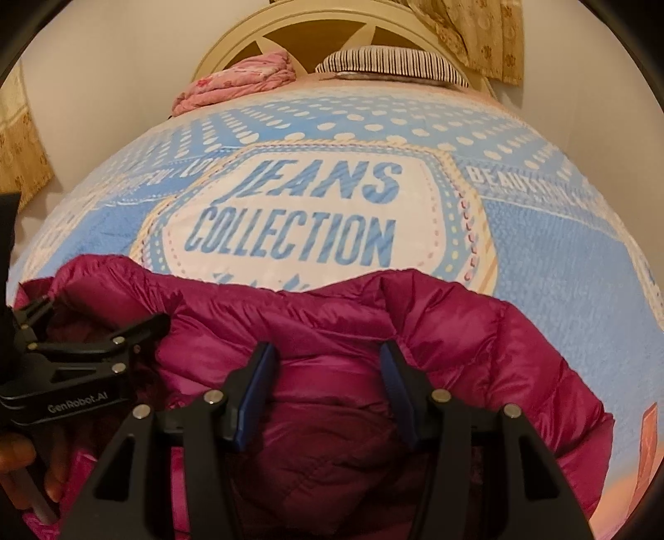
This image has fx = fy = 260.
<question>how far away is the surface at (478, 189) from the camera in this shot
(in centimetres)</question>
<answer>The surface at (478, 189) sits about 20.8 cm away.</answer>
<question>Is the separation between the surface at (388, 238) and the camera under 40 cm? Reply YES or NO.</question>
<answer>YES</answer>
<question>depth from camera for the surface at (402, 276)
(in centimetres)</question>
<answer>Roughly 12.0 cm from the viewpoint.</answer>
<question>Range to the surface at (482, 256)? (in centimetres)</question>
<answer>Its depth is about 15.5 cm.</answer>
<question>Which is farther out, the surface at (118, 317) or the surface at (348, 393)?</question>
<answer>That would be the surface at (118, 317).</answer>
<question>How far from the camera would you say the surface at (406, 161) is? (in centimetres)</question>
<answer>Around 24.8 cm.</answer>
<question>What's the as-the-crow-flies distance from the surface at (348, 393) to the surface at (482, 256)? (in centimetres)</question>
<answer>I get 13.4 cm.</answer>
